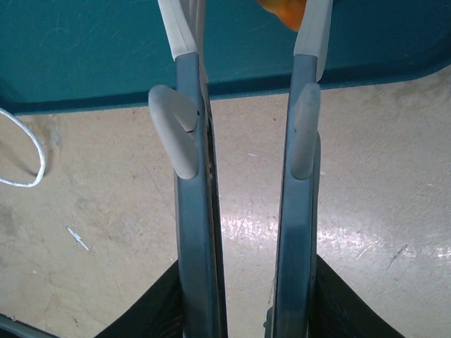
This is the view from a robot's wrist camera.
The croissant at 278,6 lies to the gripper's right.
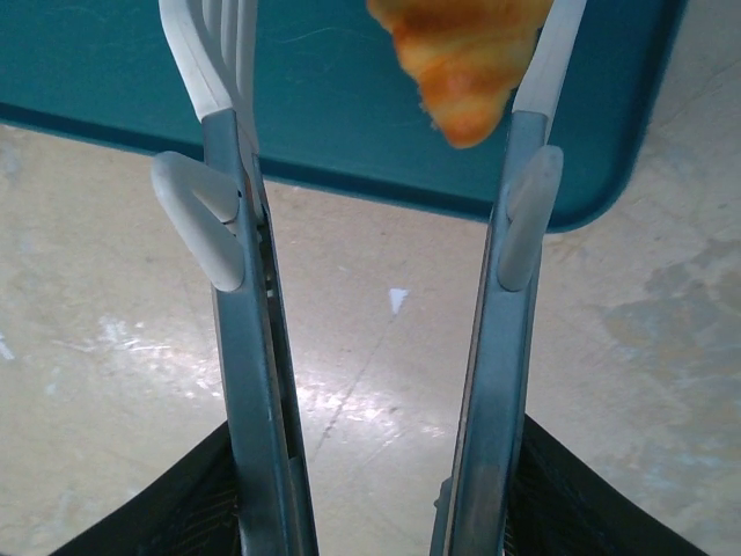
The cropped croissant at 463,58 lies to the gripper's right.
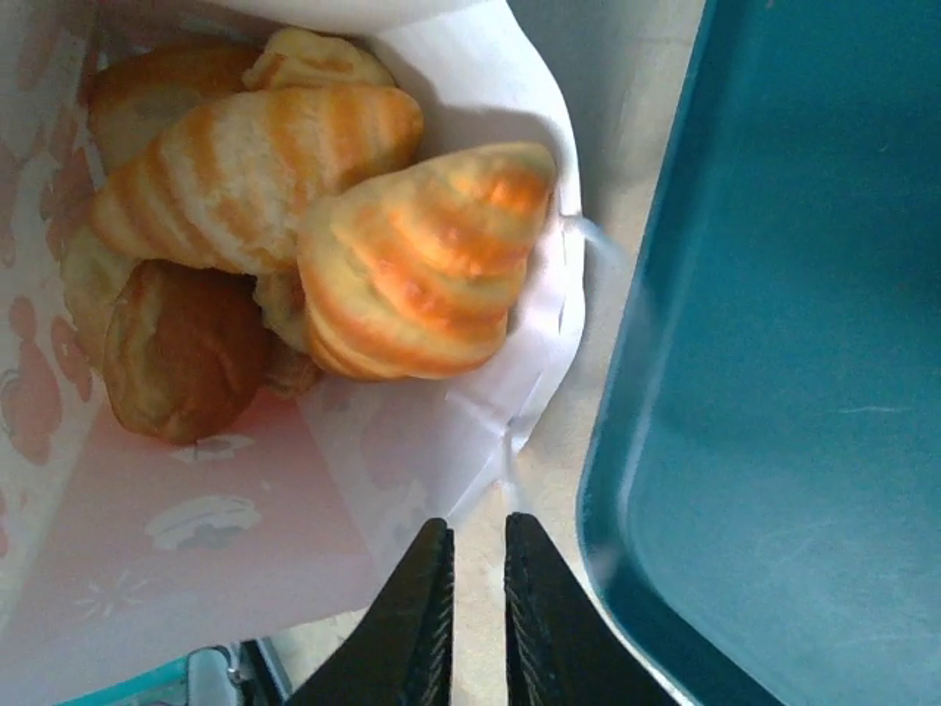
The fake bread at 425,265 lies to the gripper's left.
